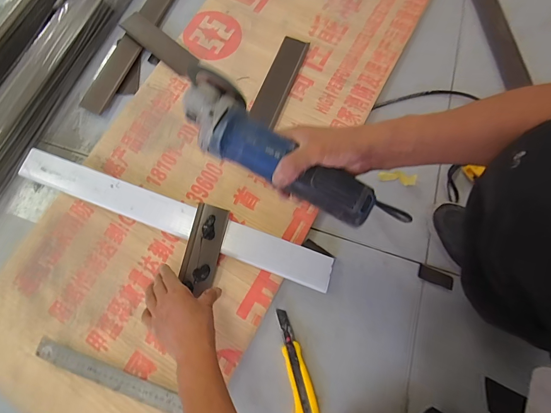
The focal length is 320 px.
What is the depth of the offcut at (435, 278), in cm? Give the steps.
Edges: (418, 270), (453, 284)
Real size ≈ 6.6 cm
Size in the image = √((453 - 418)² + (284 - 270)²) = 38 px
Distance from the camera = focal length × real size / size in the image = 320 × 6.6 / 38 = 55.6 cm
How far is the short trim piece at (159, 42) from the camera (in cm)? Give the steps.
Edges: (122, 21), (194, 77)
Real size ≈ 20.6 cm
Size in the image = √((194 - 122)² + (77 - 21)²) = 91 px
Distance from the camera = focal length × real size / size in the image = 320 × 20.6 / 91 = 72.4 cm
